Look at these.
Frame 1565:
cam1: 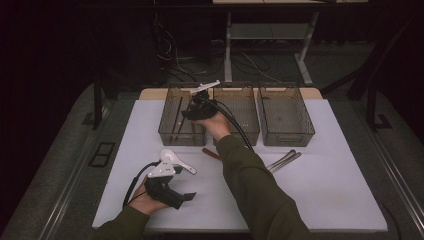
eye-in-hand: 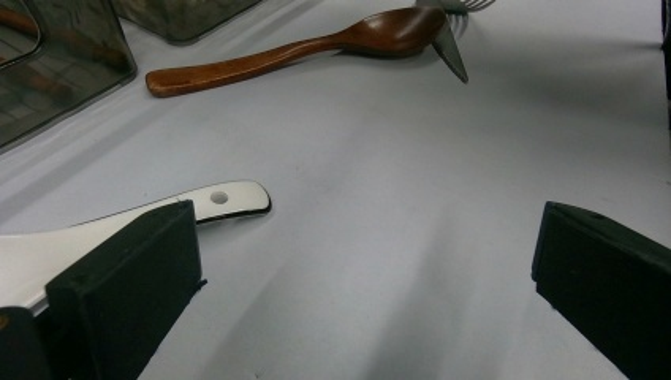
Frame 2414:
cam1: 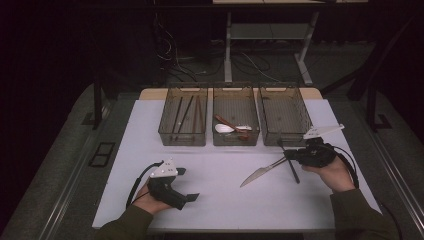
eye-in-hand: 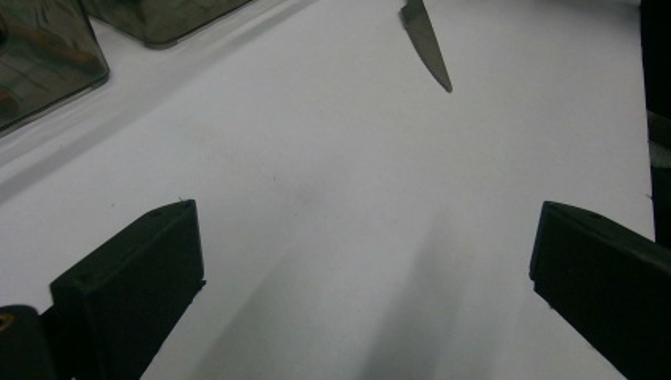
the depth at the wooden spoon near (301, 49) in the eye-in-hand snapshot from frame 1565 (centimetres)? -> The z-distance from the camera to the wooden spoon near (301, 49) in the eye-in-hand snapshot from frame 1565 is 19.5 cm.
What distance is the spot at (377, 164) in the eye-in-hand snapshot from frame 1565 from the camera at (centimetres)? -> The depth at the spot at (377, 164) in the eye-in-hand snapshot from frame 1565 is 16.2 cm.
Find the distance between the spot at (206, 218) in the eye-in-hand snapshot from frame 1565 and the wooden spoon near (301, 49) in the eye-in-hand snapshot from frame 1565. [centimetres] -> The distance of the spot at (206, 218) in the eye-in-hand snapshot from frame 1565 from the wooden spoon near (301, 49) in the eye-in-hand snapshot from frame 1565 is about 11.8 cm.
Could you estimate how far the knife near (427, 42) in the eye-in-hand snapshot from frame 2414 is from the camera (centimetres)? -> The z-distance from the camera to the knife near (427, 42) in the eye-in-hand snapshot from frame 2414 is 23.9 cm.
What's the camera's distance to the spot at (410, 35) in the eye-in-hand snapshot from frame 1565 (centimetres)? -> The spot at (410, 35) in the eye-in-hand snapshot from frame 1565 lies at roughly 20.8 cm from the camera.
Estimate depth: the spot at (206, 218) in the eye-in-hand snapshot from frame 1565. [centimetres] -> Seen from the camera, the spot at (206, 218) in the eye-in-hand snapshot from frame 1565 lies at a depth of 12.5 cm.
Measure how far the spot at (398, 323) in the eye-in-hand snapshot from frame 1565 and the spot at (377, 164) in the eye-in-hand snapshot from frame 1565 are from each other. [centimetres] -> The spot at (377, 164) in the eye-in-hand snapshot from frame 1565 lies at a distance from the spot at (398, 323) in the eye-in-hand snapshot from frame 1565 of about 7.3 cm.
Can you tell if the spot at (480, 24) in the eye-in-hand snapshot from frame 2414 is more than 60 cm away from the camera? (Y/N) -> N
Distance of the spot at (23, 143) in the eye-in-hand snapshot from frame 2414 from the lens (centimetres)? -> The spot at (23, 143) in the eye-in-hand snapshot from frame 2414 appears at a camera distance of 14.2 cm.
